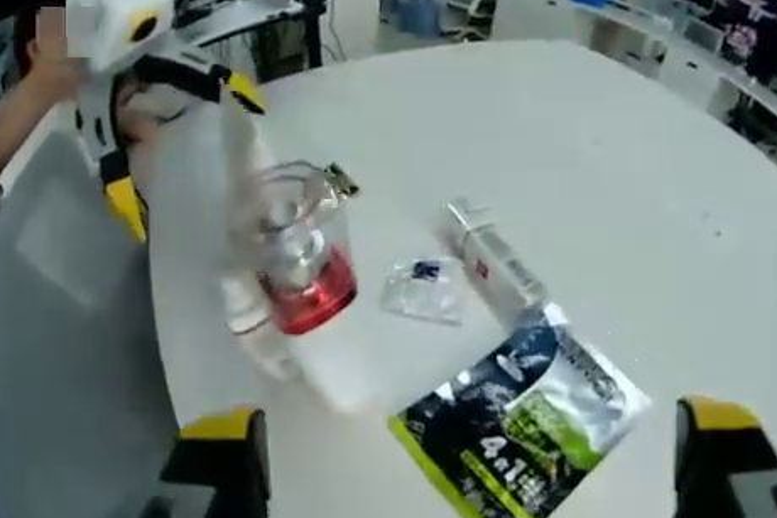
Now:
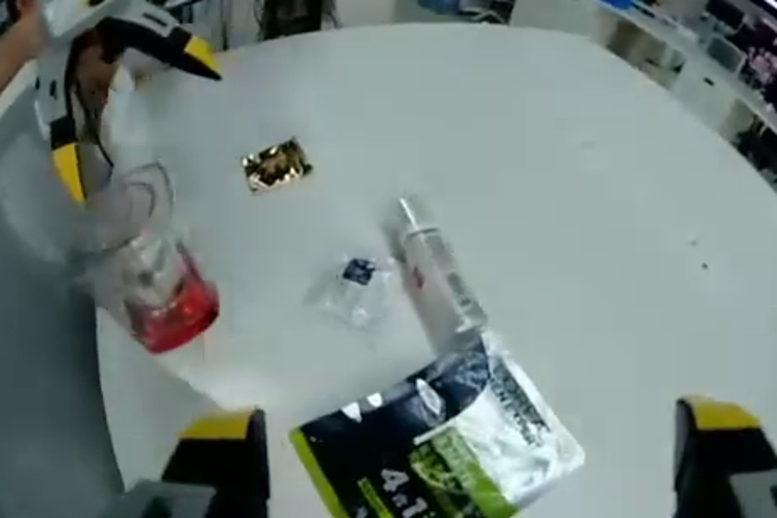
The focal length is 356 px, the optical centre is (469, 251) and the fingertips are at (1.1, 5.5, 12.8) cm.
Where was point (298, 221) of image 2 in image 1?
[357, 236]
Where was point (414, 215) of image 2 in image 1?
[464, 216]
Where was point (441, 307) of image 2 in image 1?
[506, 291]
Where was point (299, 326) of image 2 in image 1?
[380, 325]
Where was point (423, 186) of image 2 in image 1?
[461, 190]
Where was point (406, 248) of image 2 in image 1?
[464, 246]
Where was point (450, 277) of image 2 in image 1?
[510, 264]
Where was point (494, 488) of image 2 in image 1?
[579, 439]
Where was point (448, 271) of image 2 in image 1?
[507, 259]
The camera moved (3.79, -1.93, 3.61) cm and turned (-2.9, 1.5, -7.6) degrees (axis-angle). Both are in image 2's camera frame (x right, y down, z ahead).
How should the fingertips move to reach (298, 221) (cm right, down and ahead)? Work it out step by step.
In image 1: (357, 236)
Lens distortion: too large to triangulate
Depth by eye ~ 27.6 cm
Right of the camera ~ -14.5 cm
Down from the camera ~ -2.5 cm
From the fingertips = (right, down, depth) - fingertips = (-14.5, -2.5, 27.6) - (1.1, 5.5, 12.8) = (-15.6, -8.0, 14.8) cm
Between the fingers? no
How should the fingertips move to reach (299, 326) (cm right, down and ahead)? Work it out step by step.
In image 1: (380, 325)
Lens distortion: too large to triangulate
Depth by eye ~ 22.2 cm
Right of the camera ~ -11.7 cm
Down from the camera ~ 5.2 cm
From the fingertips = (right, down, depth) - fingertips = (-11.7, 5.2, 22.2) - (1.1, 5.5, 12.8) = (-12.8, -0.3, 9.4) cm
Between the fingers? no
